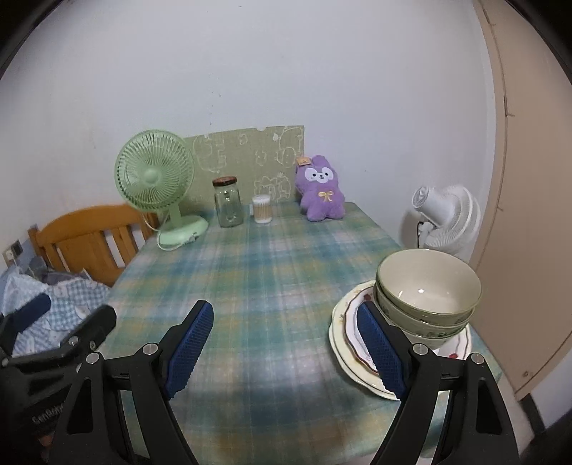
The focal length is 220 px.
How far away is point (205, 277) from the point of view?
432 mm

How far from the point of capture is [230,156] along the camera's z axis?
2.193 ft

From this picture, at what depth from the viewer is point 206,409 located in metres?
0.199

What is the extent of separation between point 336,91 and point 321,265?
579mm

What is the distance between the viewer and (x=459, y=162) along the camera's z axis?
74.3 cm

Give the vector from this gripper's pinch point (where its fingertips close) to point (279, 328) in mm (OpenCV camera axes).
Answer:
(-9, 88, 184)

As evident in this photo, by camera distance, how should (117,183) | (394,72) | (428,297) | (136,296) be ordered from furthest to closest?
1. (394,72)
2. (117,183)
3. (136,296)
4. (428,297)

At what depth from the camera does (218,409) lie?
200 millimetres

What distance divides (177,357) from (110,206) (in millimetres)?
873

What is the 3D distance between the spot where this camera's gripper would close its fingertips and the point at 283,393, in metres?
0.168

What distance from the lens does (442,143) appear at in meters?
0.695

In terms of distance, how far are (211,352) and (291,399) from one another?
0.429ft

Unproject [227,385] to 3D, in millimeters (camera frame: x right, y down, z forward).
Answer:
(-71, 176, 231)

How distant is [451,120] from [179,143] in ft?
3.457

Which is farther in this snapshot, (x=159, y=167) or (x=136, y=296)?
(x=159, y=167)

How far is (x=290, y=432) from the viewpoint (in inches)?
6.87

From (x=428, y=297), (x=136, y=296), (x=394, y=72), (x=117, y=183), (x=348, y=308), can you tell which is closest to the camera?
(x=428, y=297)

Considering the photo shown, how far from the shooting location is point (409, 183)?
0.779m

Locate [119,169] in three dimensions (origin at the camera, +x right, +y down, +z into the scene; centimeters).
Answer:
(-40.3, -18.6, 40.4)

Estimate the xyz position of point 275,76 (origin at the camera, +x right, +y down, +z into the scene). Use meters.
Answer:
(-0.027, -0.535, 0.551)

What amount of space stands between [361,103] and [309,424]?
2.779 ft

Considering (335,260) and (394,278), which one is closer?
(394,278)

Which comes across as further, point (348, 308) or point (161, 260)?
point (161, 260)

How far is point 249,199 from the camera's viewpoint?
2.454ft

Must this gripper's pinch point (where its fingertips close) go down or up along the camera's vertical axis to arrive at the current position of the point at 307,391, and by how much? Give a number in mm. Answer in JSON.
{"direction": "down", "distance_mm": 138}

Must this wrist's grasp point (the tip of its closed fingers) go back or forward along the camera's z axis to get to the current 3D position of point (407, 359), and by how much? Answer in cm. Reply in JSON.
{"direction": "back", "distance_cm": 6.3}

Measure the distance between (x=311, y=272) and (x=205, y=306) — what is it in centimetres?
34.0
